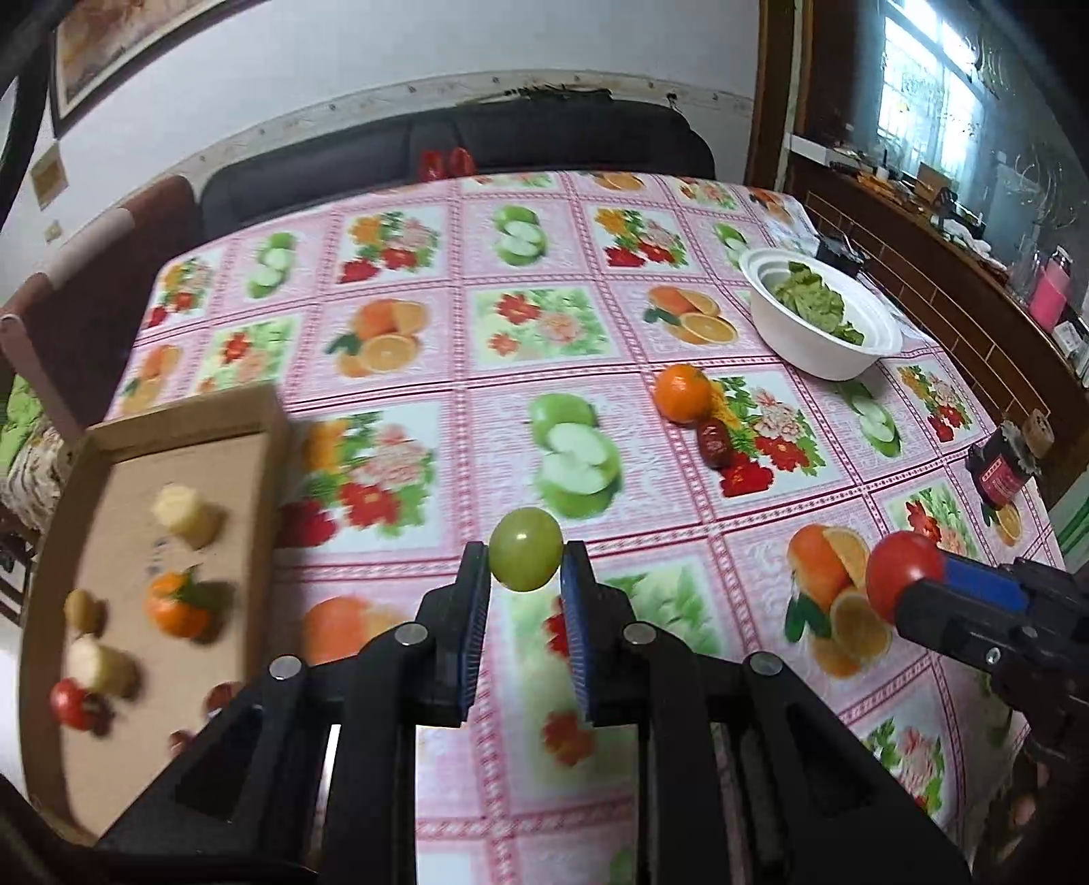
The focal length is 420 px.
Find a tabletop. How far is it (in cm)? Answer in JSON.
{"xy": [477, 409], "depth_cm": 25.4}
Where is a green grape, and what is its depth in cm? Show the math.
Position in the image: (526, 557)
Opposite edges: (524, 507), (527, 592)
Size in the image = sqrt((527 - 524)^2 + (592 - 507)^2) = 85 px
Actual size ≈ 2.4 cm
Distance = focal length * actual size / size in the image = 420 * 2.4 / 85 = 11.9 cm
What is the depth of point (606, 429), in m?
0.243
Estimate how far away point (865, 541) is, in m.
0.184
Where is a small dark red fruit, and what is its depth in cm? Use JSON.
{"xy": [713, 441], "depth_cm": 21.5}
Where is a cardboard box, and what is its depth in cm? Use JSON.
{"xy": [266, 436], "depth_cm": 19.8}
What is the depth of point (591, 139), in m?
1.098
